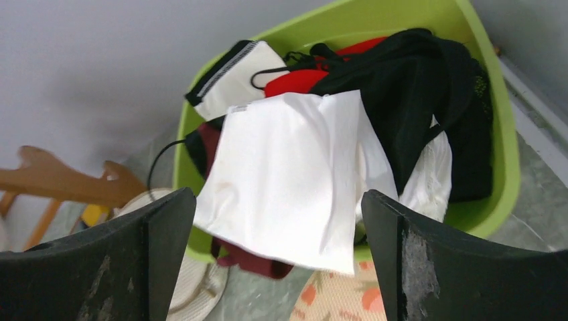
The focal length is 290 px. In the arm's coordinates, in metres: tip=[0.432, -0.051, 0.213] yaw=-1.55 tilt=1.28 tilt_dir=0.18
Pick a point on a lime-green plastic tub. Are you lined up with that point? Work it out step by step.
Lime-green plastic tub: pixel (349, 21)
Spot straight below the gripper: (336, 220)
Error right in the picture ≈ 0.014 m
Error up in the picture ≈ 0.241 m
Picture right, in the arm's axes = (cos(yaw), sin(yaw)) = (cos(-1.55), sin(-1.55)) = (0.021, -1.000)
Picture up, in the arm's axes = (-sin(yaw), cos(yaw)) = (1.000, 0.021)
Move = error right × picture right + error up × picture up = 0.014 × (0.021, -1.000) + 0.241 × (1.000, 0.021) = (0.241, -0.009) m
Target = tip + move = (0.432, -0.051) + (0.241, -0.009) = (0.673, -0.060) m
Length of the move = √(0.241² + (-0.009)²) = 0.241 m
Lined up (within 0.02 m)? 0.241 ≥ 0.02, so no
